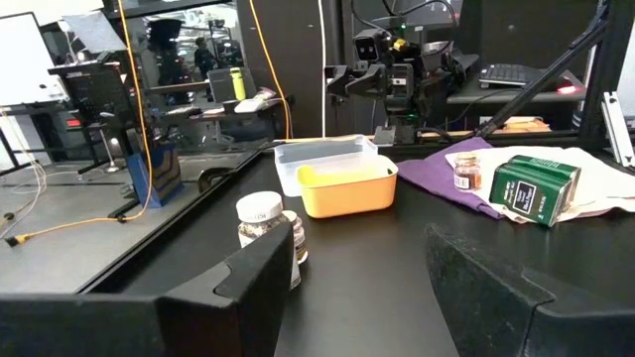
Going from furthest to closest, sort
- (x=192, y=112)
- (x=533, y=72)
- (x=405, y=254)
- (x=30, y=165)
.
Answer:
1. (x=30, y=165)
2. (x=192, y=112)
3. (x=533, y=72)
4. (x=405, y=254)

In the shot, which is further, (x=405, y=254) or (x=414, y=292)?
(x=405, y=254)

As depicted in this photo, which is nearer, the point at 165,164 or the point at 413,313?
the point at 413,313

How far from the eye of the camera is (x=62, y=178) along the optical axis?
3839 millimetres

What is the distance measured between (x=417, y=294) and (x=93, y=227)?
3.004 m

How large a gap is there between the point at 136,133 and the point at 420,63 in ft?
8.036

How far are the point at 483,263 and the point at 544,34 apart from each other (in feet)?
6.758

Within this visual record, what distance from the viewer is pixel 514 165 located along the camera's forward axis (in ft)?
1.469

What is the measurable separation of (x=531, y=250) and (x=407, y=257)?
143 millimetres

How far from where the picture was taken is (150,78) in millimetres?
3565

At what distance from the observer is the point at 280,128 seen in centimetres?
253.3

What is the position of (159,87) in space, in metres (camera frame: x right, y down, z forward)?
(-1.758, -1.028, 3.483)

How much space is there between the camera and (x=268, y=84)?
8.180ft

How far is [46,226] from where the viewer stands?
2722mm

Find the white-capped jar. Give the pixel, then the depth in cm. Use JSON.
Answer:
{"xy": [261, 223], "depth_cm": 30.6}

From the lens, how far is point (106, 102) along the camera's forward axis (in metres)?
2.252

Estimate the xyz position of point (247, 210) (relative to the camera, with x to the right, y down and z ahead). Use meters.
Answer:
(-0.070, 0.028, 0.311)

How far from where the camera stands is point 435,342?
27.3 cm
